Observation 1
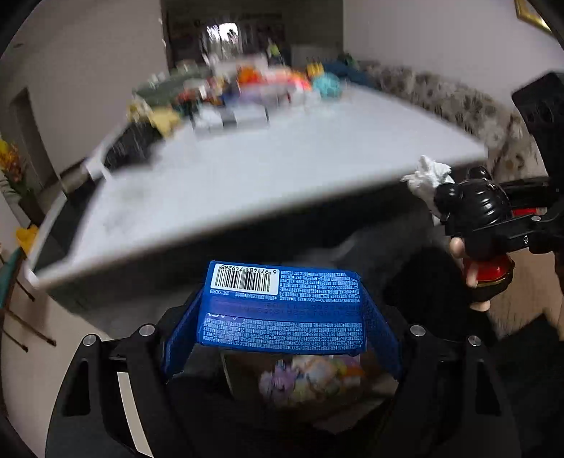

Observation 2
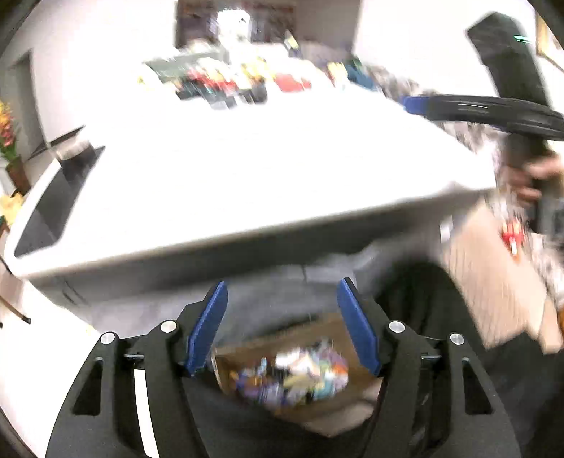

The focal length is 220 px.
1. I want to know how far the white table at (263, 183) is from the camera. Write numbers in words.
sixteen centimetres
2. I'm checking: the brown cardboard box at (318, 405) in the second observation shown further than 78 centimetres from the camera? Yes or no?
no
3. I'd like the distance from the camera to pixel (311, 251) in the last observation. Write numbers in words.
eighteen centimetres
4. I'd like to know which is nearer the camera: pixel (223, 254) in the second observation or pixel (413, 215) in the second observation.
pixel (223, 254) in the second observation
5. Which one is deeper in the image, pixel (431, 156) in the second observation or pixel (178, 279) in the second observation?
pixel (431, 156) in the second observation
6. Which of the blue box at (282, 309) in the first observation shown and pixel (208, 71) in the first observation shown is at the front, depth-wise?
the blue box at (282, 309) in the first observation shown
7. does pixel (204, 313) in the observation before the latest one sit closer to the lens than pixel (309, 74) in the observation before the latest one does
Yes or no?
yes
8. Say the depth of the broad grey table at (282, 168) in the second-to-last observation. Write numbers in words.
twenty-one centimetres
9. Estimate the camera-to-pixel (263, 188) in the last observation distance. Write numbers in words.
sixteen centimetres
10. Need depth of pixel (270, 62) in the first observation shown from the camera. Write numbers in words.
fifty-nine centimetres
